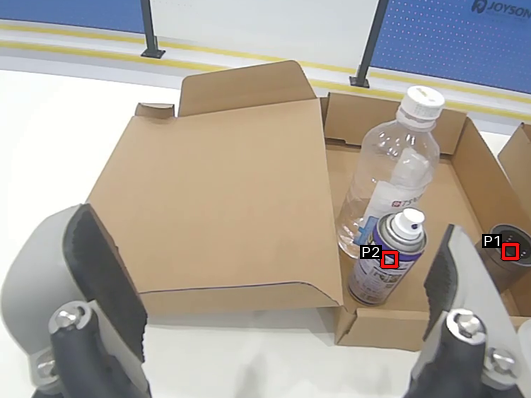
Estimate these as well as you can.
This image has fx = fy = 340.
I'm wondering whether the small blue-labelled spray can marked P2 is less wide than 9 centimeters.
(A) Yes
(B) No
(A) Yes
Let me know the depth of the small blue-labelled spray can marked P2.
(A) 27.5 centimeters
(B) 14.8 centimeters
(A) 27.5 centimeters
